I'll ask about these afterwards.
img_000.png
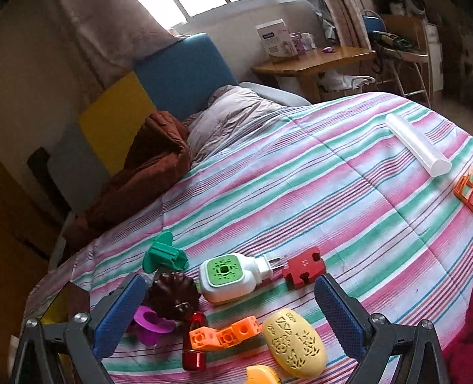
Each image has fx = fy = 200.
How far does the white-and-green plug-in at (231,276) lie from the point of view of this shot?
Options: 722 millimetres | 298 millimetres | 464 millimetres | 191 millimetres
191 millimetres
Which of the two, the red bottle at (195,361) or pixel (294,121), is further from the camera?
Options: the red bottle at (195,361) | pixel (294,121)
pixel (294,121)
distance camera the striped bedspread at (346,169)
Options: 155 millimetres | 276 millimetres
276 millimetres
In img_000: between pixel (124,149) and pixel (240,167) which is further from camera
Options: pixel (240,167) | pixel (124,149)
pixel (124,149)
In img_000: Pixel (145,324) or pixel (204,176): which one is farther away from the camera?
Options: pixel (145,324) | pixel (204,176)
pixel (204,176)
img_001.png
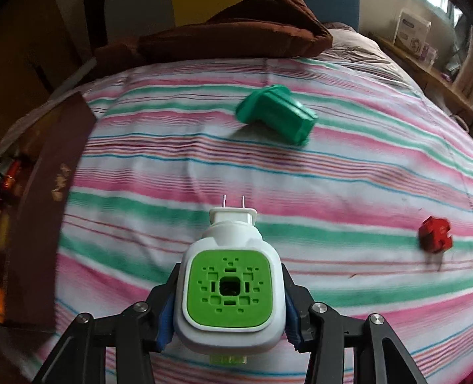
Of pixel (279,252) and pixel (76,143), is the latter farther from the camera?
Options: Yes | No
Yes
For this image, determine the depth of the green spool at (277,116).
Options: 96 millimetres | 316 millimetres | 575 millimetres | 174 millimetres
174 millimetres
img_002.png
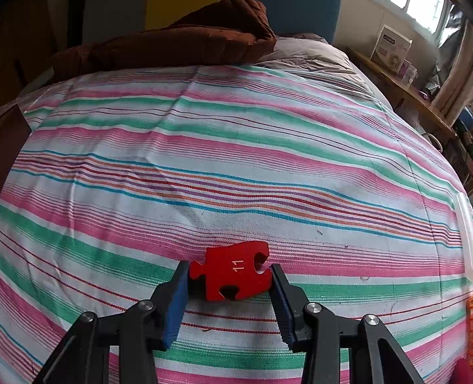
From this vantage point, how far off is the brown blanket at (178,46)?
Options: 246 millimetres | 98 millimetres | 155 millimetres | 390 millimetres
246 millimetres
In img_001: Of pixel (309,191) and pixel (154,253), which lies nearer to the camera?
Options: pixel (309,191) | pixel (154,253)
pixel (154,253)
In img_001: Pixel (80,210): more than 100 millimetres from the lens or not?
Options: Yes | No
Yes
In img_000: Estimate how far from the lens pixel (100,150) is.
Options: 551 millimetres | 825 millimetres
825 millimetres
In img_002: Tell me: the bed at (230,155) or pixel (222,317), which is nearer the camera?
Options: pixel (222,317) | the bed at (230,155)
pixel (222,317)
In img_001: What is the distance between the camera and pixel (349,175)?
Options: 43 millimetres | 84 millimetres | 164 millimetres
164 millimetres
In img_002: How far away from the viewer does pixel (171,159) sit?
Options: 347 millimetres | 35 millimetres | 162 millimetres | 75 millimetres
162 millimetres
